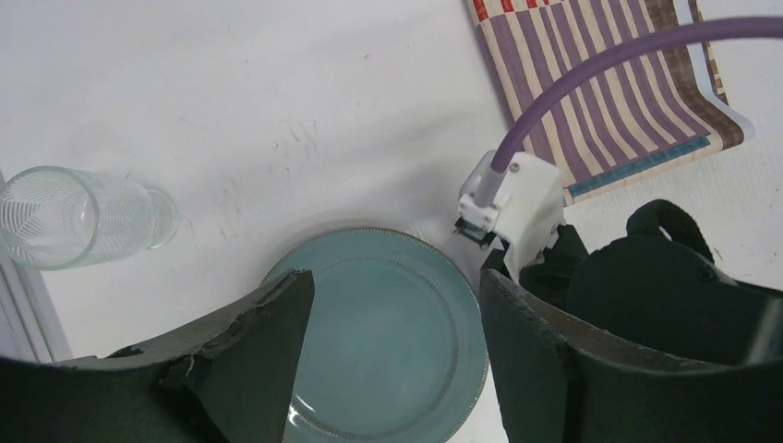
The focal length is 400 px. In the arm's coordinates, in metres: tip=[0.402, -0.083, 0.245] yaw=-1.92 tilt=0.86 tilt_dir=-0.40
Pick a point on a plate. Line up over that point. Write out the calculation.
Plate: at (388, 341)
Spot straight below the gripper: (383, 252)
Offset right in the image ≈ 0.005 m
Offset up in the image ≈ -0.084 m
Image right, in the arm's axes = (cos(yaw), sin(yaw)) = (cos(-1.92), sin(-1.92)) = (-0.342, -0.940)
Image up, in the arm's axes = (-sin(yaw), cos(yaw)) = (0.940, -0.342)
Move = offset right · image right + offset up · image up = 0.005 · (-0.342, -0.940) + (-0.084) · (0.940, -0.342) = (-0.081, 0.024) m
New position = tip + move = (0.402, -0.083) + (-0.081, 0.024) = (0.321, -0.059) m
Distance to move = √((-0.081)² + 0.024²) = 0.084 m
Lined up before moving (within 0.02 m)? 0.084 ≥ 0.02, so no
